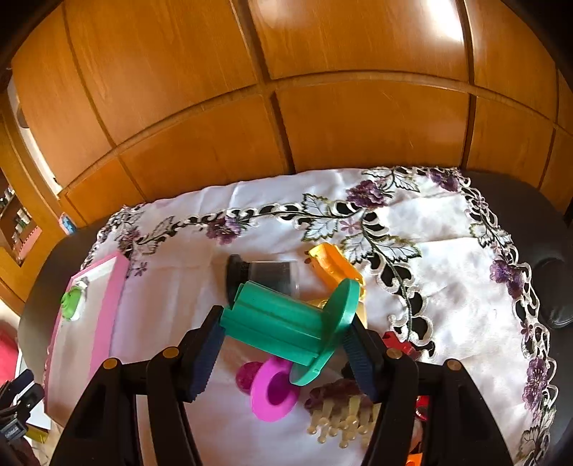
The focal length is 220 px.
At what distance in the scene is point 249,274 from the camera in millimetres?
191

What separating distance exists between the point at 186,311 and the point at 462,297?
0.300 metres

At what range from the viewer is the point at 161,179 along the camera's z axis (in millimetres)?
442

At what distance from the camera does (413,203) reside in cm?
25.6

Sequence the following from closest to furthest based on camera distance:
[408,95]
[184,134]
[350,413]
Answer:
[350,413]
[408,95]
[184,134]

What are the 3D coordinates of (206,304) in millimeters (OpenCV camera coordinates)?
(-83, 60, 229)

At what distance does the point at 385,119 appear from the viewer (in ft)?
0.999

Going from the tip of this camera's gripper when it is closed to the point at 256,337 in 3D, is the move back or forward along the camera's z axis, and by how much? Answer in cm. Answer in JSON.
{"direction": "back", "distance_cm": 3.1}

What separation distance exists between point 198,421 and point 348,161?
1.473 ft

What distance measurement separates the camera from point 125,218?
42.7 cm

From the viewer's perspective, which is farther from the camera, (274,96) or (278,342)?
(274,96)

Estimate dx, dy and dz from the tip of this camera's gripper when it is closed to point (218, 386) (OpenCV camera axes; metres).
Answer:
(-0.059, 0.089, 0.039)

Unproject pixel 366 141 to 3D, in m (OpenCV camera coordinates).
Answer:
(0.153, -0.198, 0.343)

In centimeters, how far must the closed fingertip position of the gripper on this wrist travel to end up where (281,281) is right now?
6.1

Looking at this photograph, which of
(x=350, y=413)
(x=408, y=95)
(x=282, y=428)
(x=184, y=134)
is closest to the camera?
(x=350, y=413)

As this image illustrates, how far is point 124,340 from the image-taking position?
0.699 ft

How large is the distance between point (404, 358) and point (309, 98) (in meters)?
0.372

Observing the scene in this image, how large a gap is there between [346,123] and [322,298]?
0.299 meters

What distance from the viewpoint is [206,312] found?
0.223m

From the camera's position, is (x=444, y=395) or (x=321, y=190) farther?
(x=321, y=190)

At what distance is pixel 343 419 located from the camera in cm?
9.7

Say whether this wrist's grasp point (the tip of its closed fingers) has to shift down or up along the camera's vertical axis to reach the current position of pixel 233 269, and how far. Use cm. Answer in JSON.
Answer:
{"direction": "up", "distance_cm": 2.0}

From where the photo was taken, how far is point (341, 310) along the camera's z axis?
97 millimetres

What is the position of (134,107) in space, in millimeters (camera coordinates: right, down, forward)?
(-296, -288, 298)

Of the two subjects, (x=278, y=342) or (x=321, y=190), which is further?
(x=321, y=190)

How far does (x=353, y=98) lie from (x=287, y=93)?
4.31 inches

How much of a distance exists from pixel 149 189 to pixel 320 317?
0.533m
